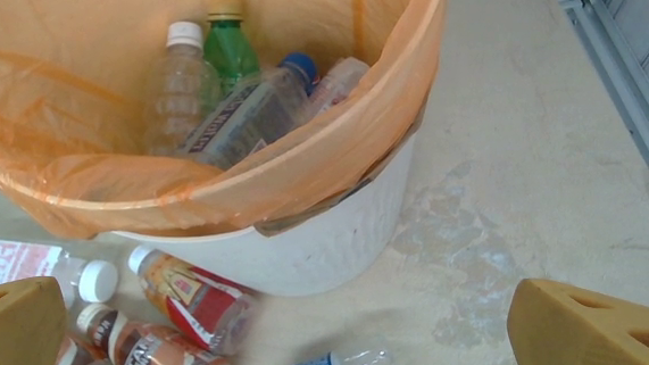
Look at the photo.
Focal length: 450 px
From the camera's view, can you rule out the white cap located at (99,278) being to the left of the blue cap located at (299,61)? no
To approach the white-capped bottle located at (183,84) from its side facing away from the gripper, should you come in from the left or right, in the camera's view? left
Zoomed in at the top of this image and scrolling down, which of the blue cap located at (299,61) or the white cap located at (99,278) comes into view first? the blue cap
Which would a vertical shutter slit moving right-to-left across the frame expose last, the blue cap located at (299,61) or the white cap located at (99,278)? the white cap
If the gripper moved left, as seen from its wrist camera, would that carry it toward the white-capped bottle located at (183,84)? yes
